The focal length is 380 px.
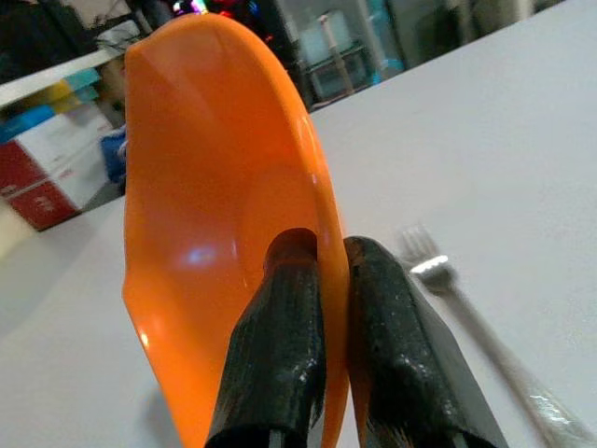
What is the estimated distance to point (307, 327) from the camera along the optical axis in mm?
61

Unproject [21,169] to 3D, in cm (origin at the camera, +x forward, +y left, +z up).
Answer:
(83.4, 61.1, 11.2)

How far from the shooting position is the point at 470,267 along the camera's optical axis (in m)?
0.267

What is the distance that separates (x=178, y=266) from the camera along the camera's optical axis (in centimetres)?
22.3

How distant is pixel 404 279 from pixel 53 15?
4.086 ft

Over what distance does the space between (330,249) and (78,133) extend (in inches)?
41.81

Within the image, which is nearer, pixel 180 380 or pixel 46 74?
pixel 180 380

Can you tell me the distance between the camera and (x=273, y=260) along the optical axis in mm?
78

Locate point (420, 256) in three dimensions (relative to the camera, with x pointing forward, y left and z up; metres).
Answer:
(0.294, -0.094, -0.028)

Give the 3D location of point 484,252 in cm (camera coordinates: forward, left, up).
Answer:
(27.2, -13.4, -2.3)

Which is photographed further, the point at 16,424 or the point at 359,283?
the point at 16,424

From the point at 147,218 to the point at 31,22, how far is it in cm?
100.1

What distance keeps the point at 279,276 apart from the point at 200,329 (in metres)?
0.160

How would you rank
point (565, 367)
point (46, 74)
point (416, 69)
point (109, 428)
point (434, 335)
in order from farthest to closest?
1. point (46, 74)
2. point (416, 69)
3. point (109, 428)
4. point (565, 367)
5. point (434, 335)

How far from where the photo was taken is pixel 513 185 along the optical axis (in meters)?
0.318

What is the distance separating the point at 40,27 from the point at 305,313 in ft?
3.876

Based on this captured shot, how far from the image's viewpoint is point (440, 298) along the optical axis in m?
0.256

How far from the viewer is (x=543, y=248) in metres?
0.254

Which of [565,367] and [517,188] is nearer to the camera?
[565,367]

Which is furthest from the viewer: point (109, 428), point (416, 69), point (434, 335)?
point (416, 69)

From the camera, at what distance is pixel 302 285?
0.068 metres

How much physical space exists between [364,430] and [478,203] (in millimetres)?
293

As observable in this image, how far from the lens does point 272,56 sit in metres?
0.089
